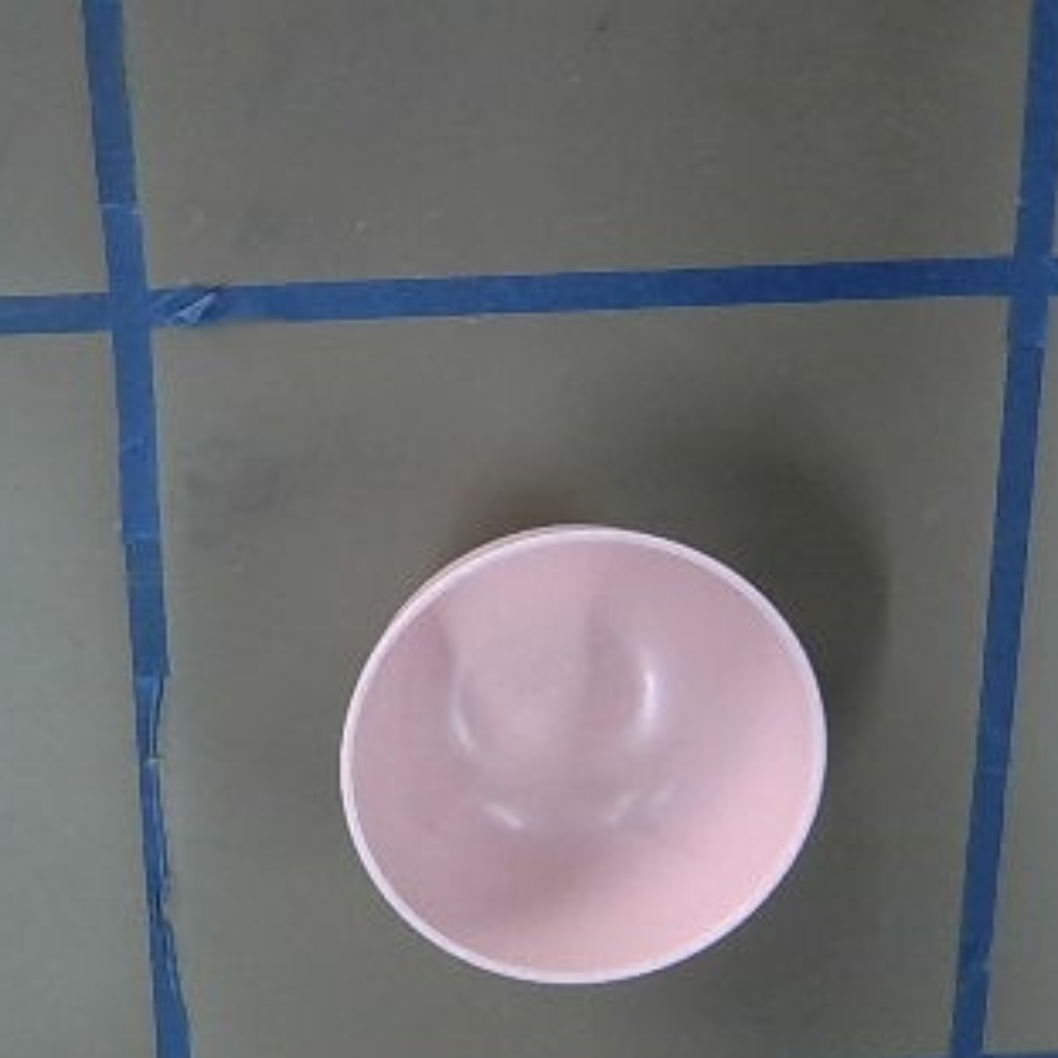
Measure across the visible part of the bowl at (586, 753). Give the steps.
True span ≈ 11.9 cm
Opposite edges: (477, 967), (687, 547)
Apparent span = sqrt((687 - 477)^2 + (967 - 547)^2) = 470 px
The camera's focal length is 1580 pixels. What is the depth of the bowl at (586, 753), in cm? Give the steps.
Distance = focal length * true span / apparent span = 1580 * 11.9 / 470 = 40.0 cm
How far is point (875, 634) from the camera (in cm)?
43.9
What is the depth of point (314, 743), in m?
0.44
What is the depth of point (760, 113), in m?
0.40
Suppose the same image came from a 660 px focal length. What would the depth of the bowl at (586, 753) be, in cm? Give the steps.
Distance = focal length * true span / apparent span = 660 * 11.9 / 470 = 16.7 cm
